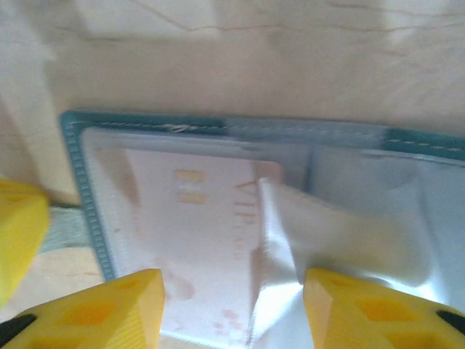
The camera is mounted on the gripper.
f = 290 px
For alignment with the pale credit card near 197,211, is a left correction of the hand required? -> Yes
